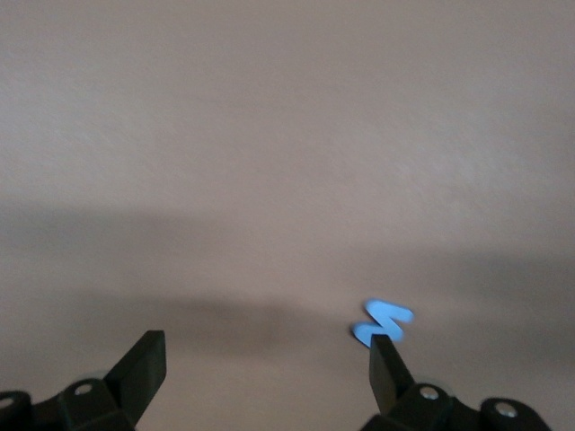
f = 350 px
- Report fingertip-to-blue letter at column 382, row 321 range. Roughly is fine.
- 0.11 metres.
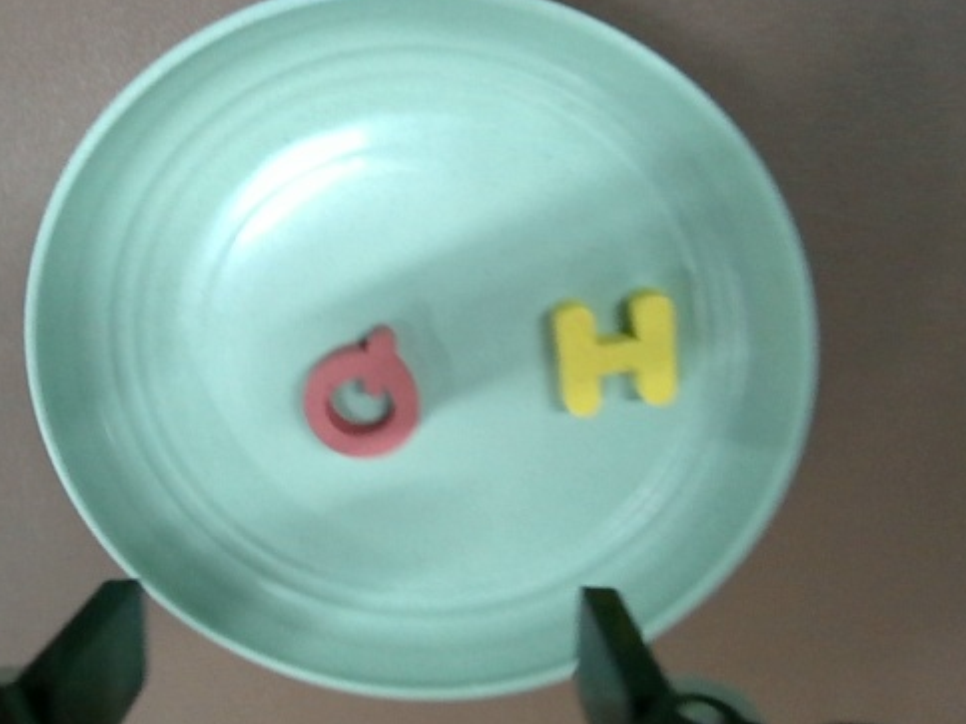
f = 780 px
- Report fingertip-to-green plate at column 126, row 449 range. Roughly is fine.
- 0.10 metres.
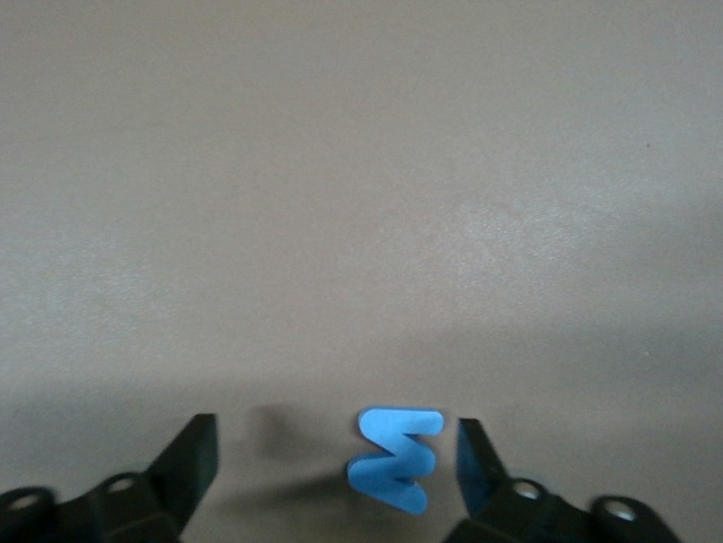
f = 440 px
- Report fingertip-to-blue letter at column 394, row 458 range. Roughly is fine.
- 0.02 metres.
